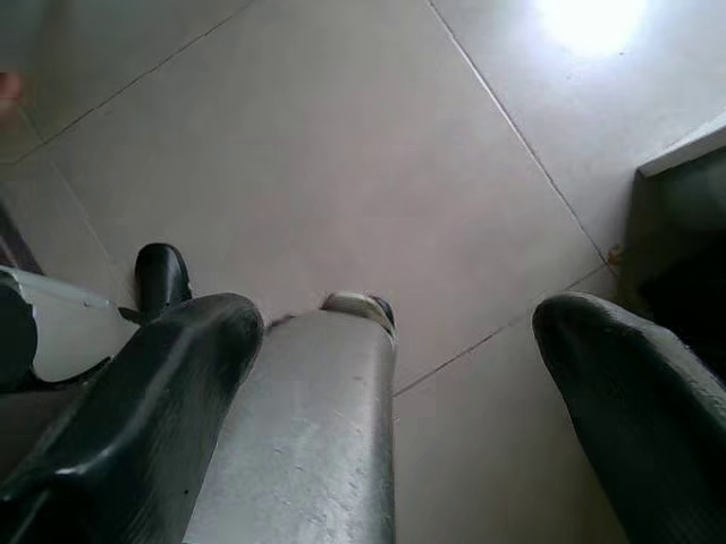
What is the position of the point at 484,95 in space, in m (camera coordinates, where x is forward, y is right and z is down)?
(0.639, 0.174, -0.235)

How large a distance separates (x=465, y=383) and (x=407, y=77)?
1.423 feet

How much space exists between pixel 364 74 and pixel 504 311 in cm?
38.4

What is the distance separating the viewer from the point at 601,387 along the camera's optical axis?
0.080 m

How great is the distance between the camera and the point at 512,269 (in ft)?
2.094

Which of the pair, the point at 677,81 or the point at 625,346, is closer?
the point at 625,346

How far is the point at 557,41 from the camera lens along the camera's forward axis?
0.634 m

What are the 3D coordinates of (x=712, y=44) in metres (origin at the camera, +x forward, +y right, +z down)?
(0.619, 0.475, -0.296)

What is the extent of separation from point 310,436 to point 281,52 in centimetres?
63.3

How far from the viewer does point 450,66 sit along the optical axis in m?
0.640

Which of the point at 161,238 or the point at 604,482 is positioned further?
the point at 161,238

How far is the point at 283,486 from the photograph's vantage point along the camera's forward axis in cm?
10.6

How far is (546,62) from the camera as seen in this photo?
2.083ft

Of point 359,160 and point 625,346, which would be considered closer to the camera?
point 625,346

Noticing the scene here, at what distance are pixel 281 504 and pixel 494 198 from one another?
593mm

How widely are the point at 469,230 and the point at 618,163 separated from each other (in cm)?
22.6

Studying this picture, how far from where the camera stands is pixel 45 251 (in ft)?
2.167

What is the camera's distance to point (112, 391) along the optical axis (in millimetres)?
60

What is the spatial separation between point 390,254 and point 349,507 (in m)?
0.541

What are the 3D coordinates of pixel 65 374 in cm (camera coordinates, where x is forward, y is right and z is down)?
(32.9, -21.1, 7.9)

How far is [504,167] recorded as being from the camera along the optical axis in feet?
2.095
